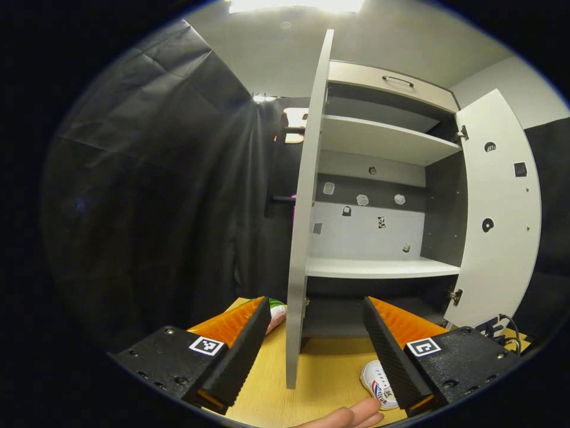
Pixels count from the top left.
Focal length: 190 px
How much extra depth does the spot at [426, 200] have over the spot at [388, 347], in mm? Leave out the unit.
548
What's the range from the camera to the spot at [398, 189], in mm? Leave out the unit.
634
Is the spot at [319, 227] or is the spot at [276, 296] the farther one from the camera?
spot at [276, 296]
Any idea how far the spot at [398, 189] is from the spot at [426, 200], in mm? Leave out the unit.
140
